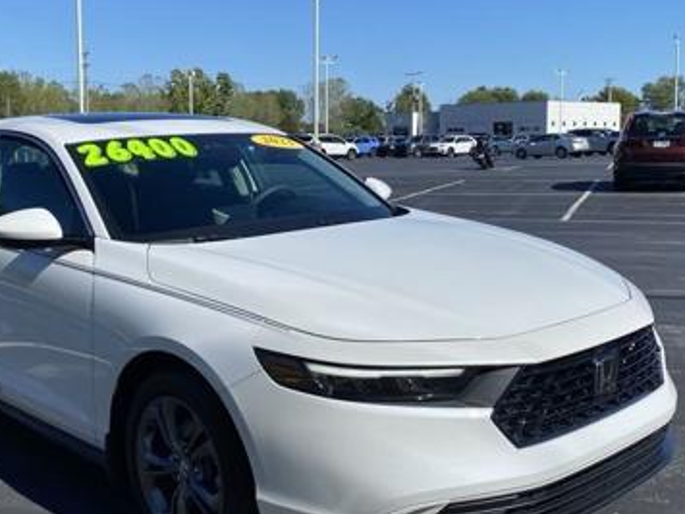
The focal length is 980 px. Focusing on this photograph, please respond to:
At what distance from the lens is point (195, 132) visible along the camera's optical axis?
15.4 ft

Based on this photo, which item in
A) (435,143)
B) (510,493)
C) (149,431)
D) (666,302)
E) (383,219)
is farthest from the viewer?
(435,143)

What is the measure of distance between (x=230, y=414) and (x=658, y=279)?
7.19m

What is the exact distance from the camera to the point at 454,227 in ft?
14.6

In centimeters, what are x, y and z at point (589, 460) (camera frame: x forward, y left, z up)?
(311, -77, -63)

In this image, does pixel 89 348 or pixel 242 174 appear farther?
pixel 242 174

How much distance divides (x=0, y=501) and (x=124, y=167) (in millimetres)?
1516

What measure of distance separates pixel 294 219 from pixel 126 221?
726 millimetres

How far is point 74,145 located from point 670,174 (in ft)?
59.9

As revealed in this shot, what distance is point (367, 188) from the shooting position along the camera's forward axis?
5.02 m

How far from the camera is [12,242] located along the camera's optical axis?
12.7 ft

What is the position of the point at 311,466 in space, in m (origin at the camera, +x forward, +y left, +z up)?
(2.96, 0.09, -0.62)

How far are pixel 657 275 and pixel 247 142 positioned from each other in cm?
613

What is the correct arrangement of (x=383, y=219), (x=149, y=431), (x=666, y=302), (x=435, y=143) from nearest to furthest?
(x=149, y=431) → (x=383, y=219) → (x=666, y=302) → (x=435, y=143)

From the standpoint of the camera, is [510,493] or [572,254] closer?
[510,493]

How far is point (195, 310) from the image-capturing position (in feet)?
10.8

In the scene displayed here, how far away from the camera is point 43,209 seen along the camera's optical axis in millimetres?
4007

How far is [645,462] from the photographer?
343 centimetres

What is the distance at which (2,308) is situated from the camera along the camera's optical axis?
429cm

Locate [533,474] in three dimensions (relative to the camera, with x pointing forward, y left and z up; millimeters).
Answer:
(2943, -562, -637)

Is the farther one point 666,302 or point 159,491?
point 666,302

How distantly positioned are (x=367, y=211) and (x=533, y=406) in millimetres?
1789

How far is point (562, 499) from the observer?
307 centimetres
